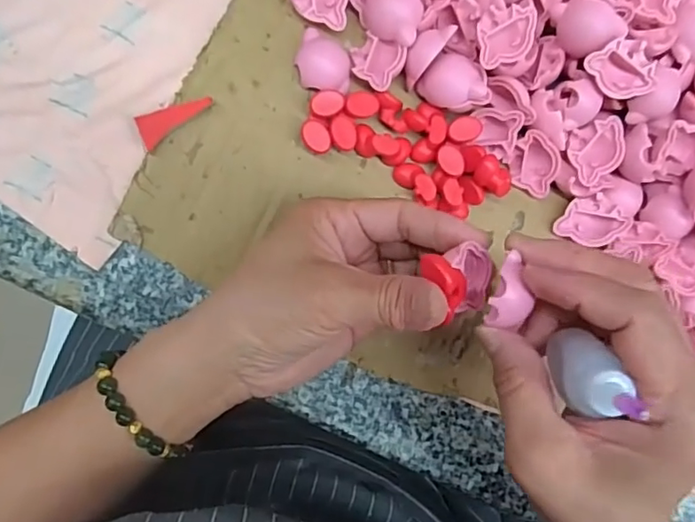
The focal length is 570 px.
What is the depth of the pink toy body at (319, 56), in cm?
29.2
